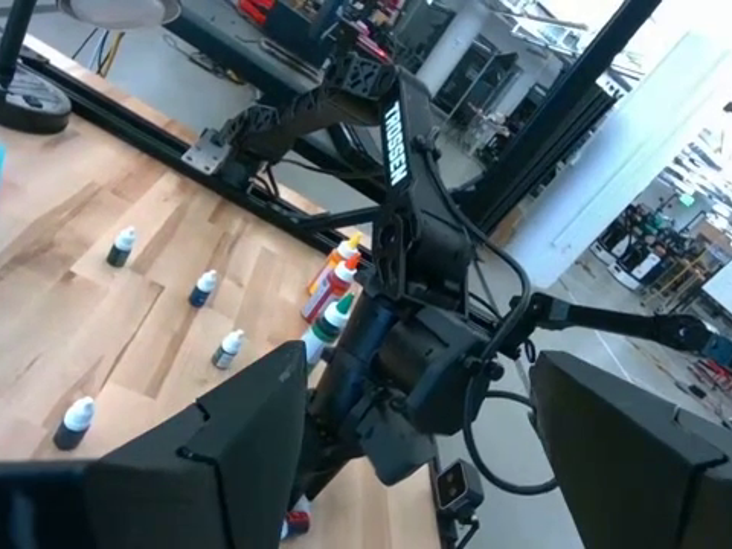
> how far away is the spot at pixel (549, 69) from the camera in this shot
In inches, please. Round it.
169 in.
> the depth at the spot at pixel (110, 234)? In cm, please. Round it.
57 cm.
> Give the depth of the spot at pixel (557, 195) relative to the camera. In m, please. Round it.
3.66 m.
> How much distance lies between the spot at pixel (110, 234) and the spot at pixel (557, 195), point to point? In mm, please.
3577 mm.
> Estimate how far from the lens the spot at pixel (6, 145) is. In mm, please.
591 mm.
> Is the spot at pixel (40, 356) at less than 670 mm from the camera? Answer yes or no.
Yes.
